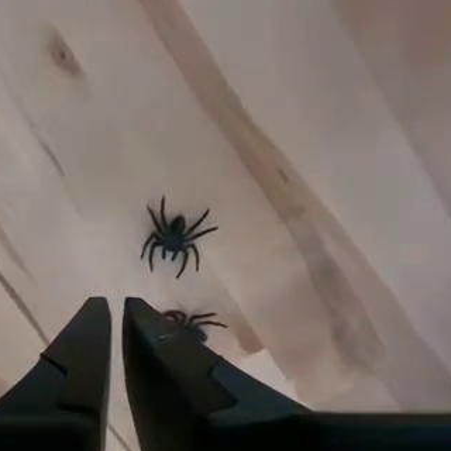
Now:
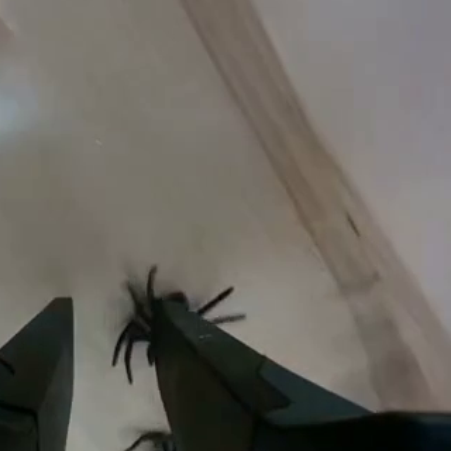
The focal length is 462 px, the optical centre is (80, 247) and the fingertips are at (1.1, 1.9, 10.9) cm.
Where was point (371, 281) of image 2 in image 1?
[300, 212]
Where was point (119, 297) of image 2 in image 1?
[143, 215]
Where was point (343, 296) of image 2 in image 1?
[282, 221]
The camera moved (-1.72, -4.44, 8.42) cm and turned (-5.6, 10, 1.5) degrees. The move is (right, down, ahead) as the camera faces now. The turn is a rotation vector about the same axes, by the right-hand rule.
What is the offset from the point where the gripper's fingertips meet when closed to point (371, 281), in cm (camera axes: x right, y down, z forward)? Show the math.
Same point in image 1: (300, 212)
Lens distortion: small
Corrected for the turn = (300, 212) rotated by (5.6, -10, -1.5) degrees = (208, 165)
Parallax in x = 208 − 371 = -163 px
Pixels from centre = 208 − 80 = 128 px
Depth = (focal length × move right − pixels from centre × move ahead) ÷ parallax = (462 × (-1.72) − 128 × 8.42) ÷ (-163) = (-794.64 − 1077.76) ÷ (-163) = -1872.4 ÷ (-163) = 11.5 cm
Right of the camera = (x − centre x) × depth ÷ focal length = (371 − 80) × 11.5 ÷ 462 = 7.2 cm
Down from the camera = (y − centre y) × depth ÷ focal length = (281 − 247) × 11.5 ÷ 462 = 0.8 cm
From the fingertips = (right, down, depth) − fingertips = (7.2, 0.8, 11.5) − (1.1, 1.9, 10.9) = (6.1, -1.1, 0.6) cm
Between the fingers? no
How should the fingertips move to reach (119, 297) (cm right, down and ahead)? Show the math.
Same point in image 1: (143, 215)
Lens distortion: small
Corrected for the turn = (143, 215) rotated by (5.6, -10, -1.5) degrees = (61, 169)
Parallax in y = 169 − 297 = -128 px
Pixels from centre = 169 − 247 = -78 px
Depth = (focal length × move down − pixels from centre × move ahead) ÷ parallax = (462 × (-4.44) − (-78) × 8.42) ÷ (-128) = (-2051.28 − (-656.76)) ÷ (-128) = -1394.52 ÷ (-128) = 10.9 cm
Right of the camera = (x − centre x) × depth ÷ focal length = (119 − 80) × 10.9 ÷ 462 = 0.9 cm
Down from the camera = (y − centre y) × depth ÷ focal length = (297 − 247) × 10.9 ÷ 462 = 1.2 cm
From the fingertips = (right, down, depth) − fingertips = (0.9, 1.2, 10.9) − (1.1, 1.9, 10.9) = (-0.2, -0.7, 0.0) cm
Between the fingers? yes
